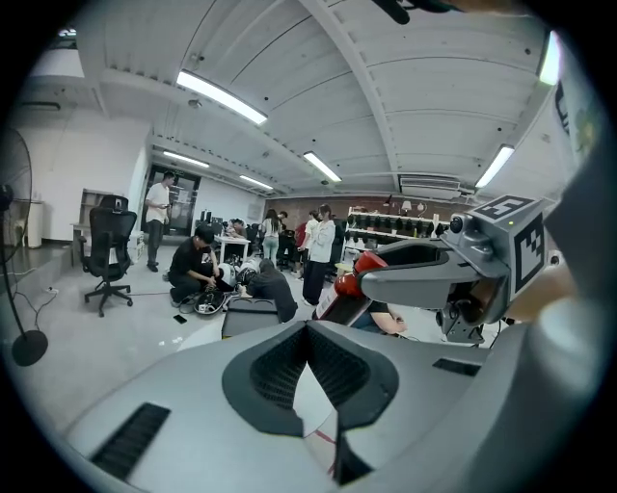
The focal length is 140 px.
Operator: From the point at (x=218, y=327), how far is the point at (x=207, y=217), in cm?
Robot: I'd say 357.5 centimetres.
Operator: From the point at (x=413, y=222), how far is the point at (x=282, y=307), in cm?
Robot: I'd say 312.2 centimetres.
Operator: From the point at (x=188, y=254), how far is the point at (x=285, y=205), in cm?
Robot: I'd say 465.4 centimetres.
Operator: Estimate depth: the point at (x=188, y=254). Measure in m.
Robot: Estimated at 1.398 metres.
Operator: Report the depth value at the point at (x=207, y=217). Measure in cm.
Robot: The camera is 370.1 centimetres from the point at (x=207, y=217).
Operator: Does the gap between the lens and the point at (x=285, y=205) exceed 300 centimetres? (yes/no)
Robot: Yes.
